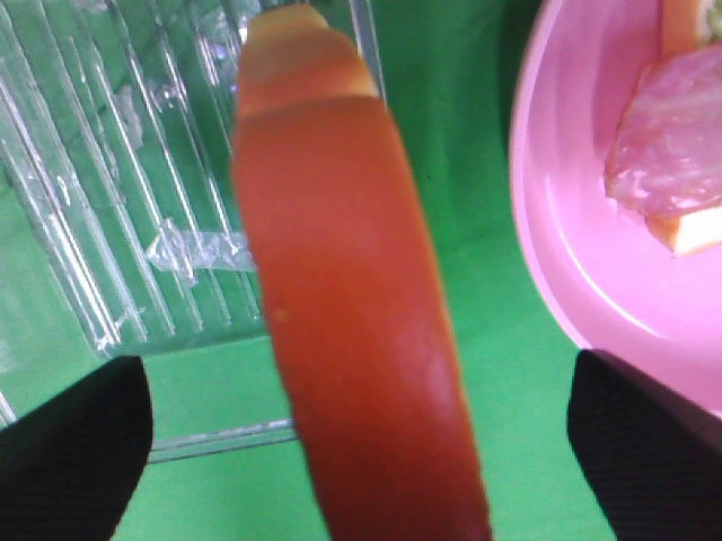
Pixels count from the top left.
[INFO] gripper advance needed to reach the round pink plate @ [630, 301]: 7.5 centimeters
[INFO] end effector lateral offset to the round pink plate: 9.7 centimeters to the right
